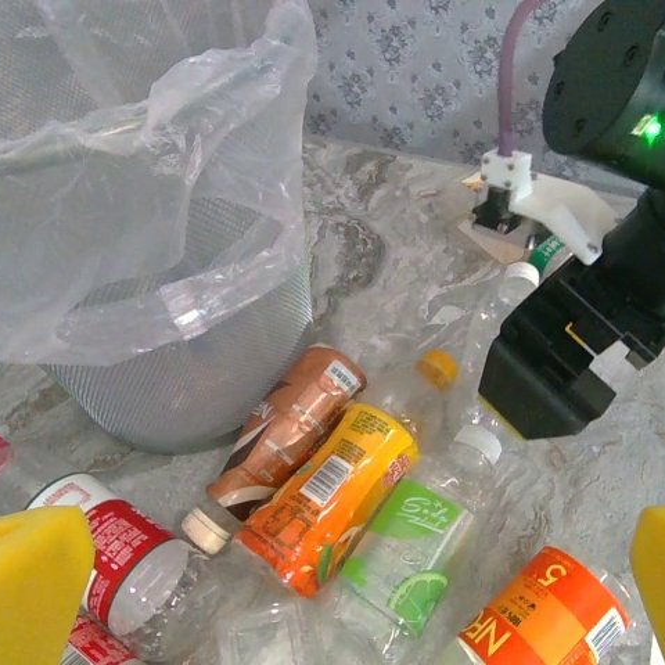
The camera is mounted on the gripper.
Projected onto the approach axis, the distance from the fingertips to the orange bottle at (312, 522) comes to 18.0 cm.
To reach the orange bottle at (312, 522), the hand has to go left.
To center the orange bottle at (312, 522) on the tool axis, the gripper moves 2.7 cm to the left and 17.6 cm down.
